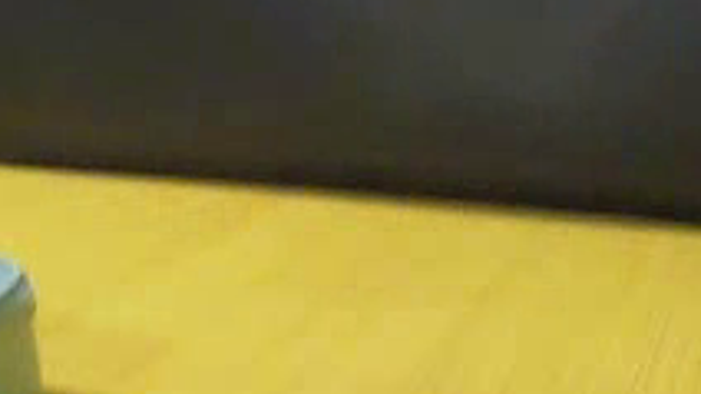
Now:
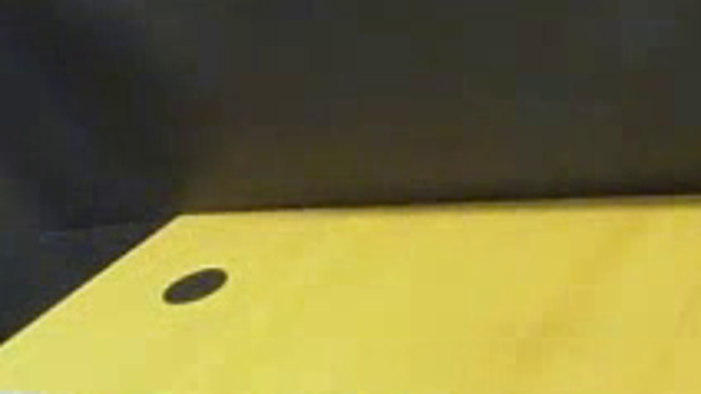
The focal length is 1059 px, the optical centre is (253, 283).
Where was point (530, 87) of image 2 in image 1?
[188, 58]
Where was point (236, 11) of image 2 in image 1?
out of view
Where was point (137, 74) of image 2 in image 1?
out of view
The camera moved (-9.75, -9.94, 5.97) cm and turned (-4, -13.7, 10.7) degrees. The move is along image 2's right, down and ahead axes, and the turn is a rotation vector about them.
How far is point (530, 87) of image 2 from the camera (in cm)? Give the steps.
Match in image 1: (188, 58)
Lens distortion: too large to triangulate
Depth ≈ 71.1 cm
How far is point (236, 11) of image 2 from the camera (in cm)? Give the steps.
Match in image 1: out of view, so can't triangulate
Depth ≈ 79.5 cm
